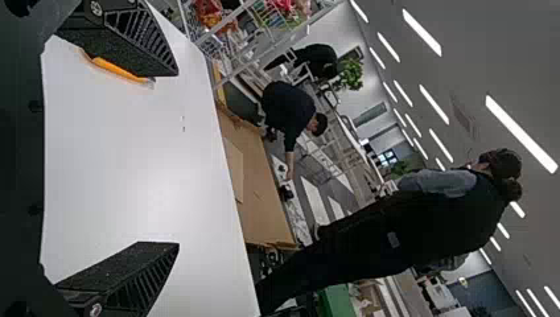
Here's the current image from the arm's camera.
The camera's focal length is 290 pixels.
How much deeper does the surface at <301, 246> sit in the image than the surface at <69, 167>?
(a) 2415 millimeters (b) 684 millimeters (c) 1042 millimeters (d) 1586 millimeters
(a)
How much deeper does the surface at <189, 53> sit in the image than the surface at <226, 198>?
(a) 225 millimeters (b) 481 millimeters (c) 2205 millimeters (d) 1030 millimeters
(a)
How much deeper does the surface at <262, 201> sit in the image than the surface at <222, 176>?
(a) 2544 millimeters (b) 1722 millimeters
(b)
What distance separates the surface at <46, 153> from the camera?
(a) 1470 millimeters (b) 173 millimeters (c) 720 millimeters (d) 353 millimeters
(d)
How far are the surface at <46, 153> and the surface at <226, 198> from each other?
(a) 191 millimeters (b) 353 millimeters
(b)
